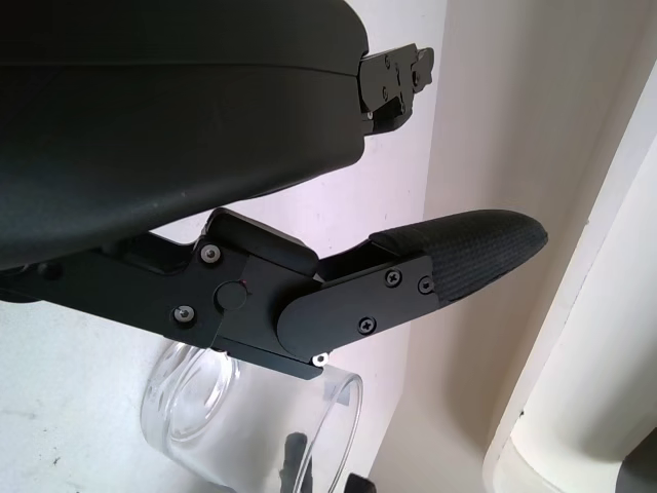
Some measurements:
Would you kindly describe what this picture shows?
A black robotic hand with extended fingers is near a clear cup lying on its side on a pale surface, with a whitish wall or panel to the right.
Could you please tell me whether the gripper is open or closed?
The gripper looks open, with its fingers extended.
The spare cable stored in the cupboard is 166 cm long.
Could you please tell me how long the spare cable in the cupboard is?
166 cm
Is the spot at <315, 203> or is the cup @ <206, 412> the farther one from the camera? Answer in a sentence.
The spot at <315, 203> is further away.
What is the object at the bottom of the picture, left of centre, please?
A clear glass or cup
